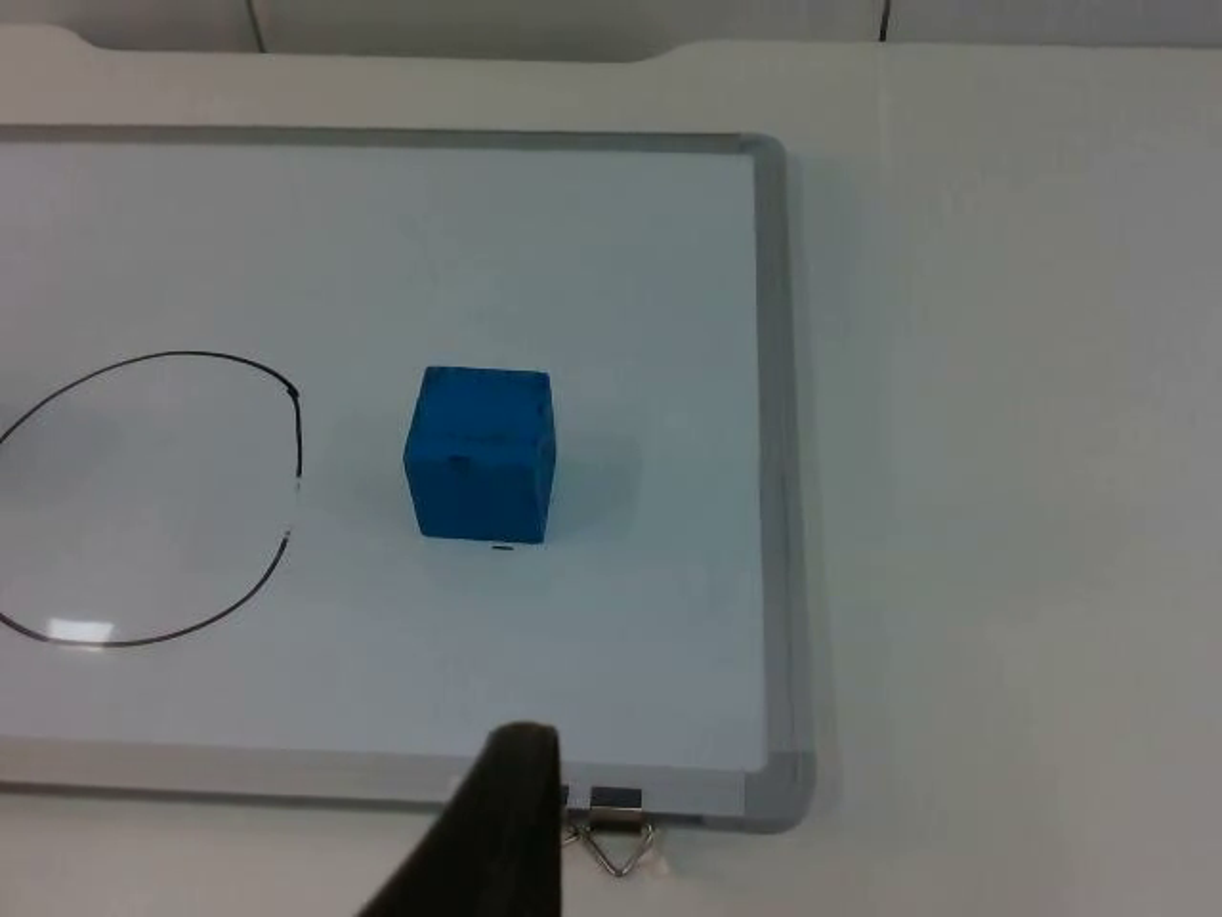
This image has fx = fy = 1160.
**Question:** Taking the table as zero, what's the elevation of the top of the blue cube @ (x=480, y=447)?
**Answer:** Around 5.8 centimeters

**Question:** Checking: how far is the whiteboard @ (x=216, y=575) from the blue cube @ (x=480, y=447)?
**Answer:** Around 12.1 centimeters

